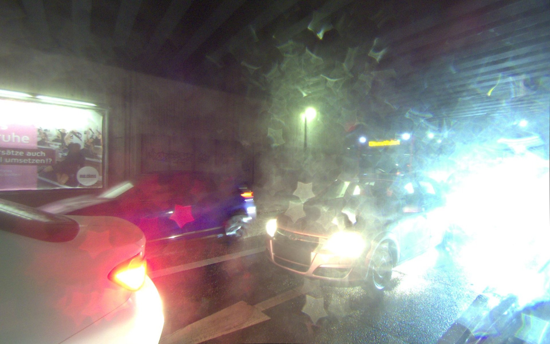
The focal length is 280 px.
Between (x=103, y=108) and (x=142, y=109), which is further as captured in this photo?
(x=142, y=109)

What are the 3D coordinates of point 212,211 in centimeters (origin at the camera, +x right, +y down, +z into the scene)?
(-115, 80, 556)

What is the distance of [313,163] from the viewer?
1719 centimetres

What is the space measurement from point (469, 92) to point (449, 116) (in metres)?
7.01

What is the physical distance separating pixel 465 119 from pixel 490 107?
4346 millimetres

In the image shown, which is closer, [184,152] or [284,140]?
[184,152]

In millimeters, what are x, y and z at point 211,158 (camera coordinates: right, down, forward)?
(-2641, -426, 12507)

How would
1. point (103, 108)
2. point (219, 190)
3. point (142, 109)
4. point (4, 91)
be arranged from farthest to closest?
point (142, 109) > point (103, 108) > point (4, 91) > point (219, 190)

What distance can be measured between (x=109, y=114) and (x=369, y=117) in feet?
57.3

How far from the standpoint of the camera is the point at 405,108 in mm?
18713

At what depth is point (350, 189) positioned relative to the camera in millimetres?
5625

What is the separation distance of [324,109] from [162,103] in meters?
11.3

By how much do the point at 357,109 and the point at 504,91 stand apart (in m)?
7.89

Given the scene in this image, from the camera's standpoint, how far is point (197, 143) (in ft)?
39.4

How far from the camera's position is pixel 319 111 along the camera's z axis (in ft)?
64.2

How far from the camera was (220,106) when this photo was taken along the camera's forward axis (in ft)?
41.9

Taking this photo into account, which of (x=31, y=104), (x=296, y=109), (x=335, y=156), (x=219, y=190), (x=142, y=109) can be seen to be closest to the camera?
(x=219, y=190)

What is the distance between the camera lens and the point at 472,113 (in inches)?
764

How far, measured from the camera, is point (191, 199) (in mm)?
5312

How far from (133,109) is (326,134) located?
37.7ft

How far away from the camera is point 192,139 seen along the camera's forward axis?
11.9 metres

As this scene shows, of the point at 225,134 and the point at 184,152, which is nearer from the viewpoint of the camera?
the point at 184,152

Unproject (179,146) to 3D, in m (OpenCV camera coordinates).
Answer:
(-3.73, -0.87, 11.51)
